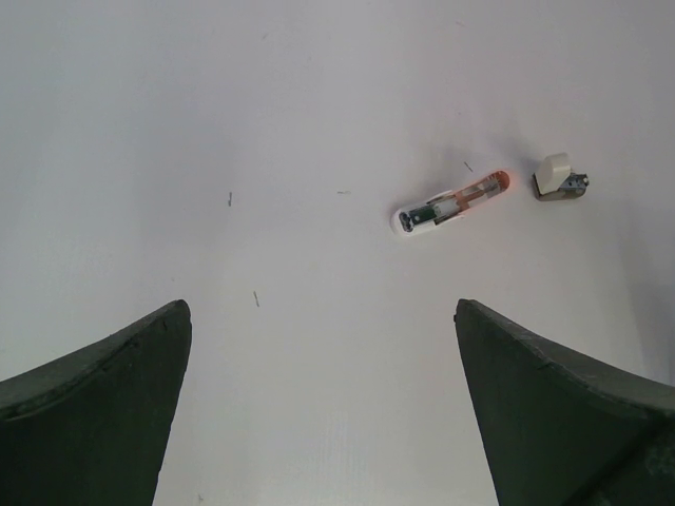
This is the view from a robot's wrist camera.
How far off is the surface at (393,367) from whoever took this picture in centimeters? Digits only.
38.2
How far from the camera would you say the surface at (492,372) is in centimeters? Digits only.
11.7
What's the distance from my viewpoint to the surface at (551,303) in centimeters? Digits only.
44.1
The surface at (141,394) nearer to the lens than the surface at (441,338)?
yes
